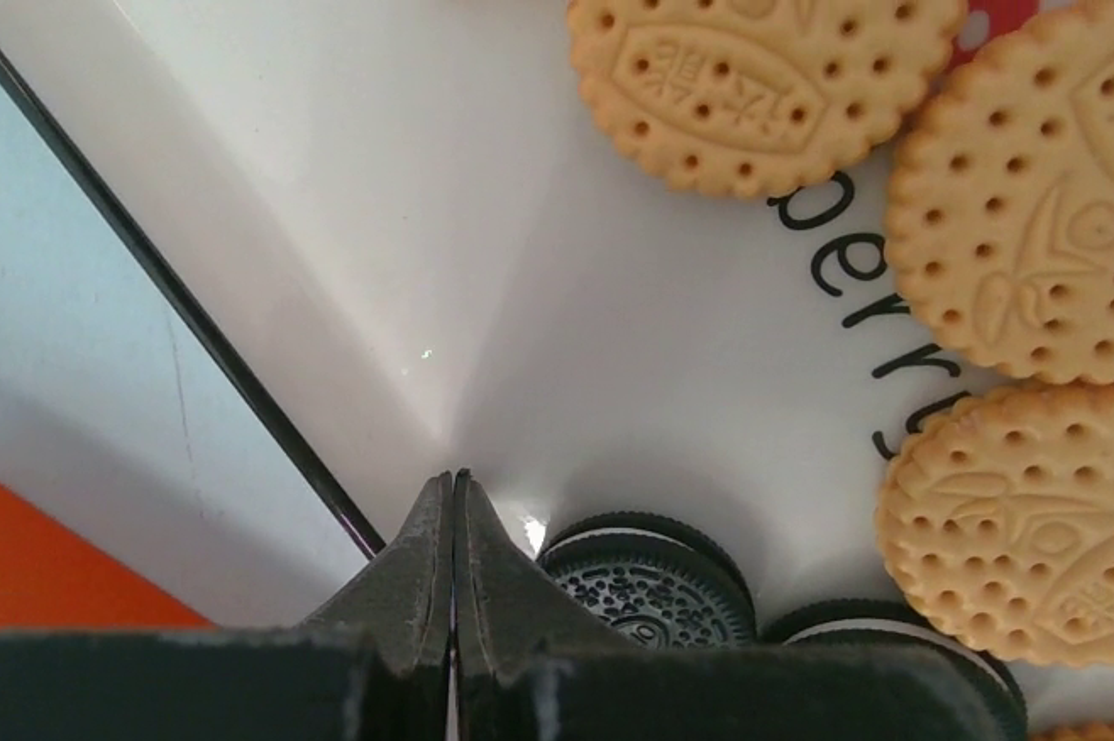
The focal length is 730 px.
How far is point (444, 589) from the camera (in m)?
0.090
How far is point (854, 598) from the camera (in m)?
0.127
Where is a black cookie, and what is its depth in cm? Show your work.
Position in the image: (647, 584)
Edge pixels: (566, 529), (755, 636)
Span in pixels = sqrt((755 - 566)^2 + (636 - 529)^2) = 217 px
Actual span ≈ 3.7 cm
Distance from the camera = focal length * actual span / span in pixels = 730 * 3.7 / 217 = 12.4 cm
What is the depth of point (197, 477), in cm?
18.0
